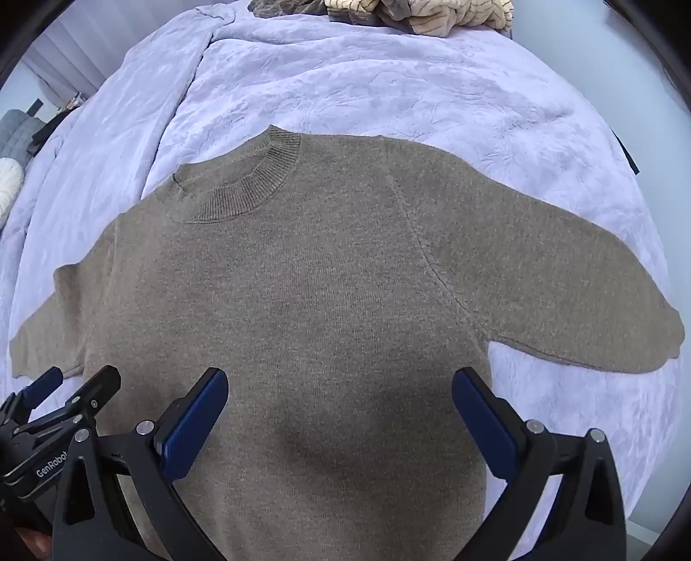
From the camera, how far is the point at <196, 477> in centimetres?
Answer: 17.8
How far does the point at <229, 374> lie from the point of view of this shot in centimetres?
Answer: 19.6
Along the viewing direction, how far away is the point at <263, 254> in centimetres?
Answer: 21.6
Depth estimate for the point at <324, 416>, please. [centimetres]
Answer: 18.2
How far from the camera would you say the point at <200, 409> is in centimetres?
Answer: 8.4
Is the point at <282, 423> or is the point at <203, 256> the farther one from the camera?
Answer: point at <203, 256>
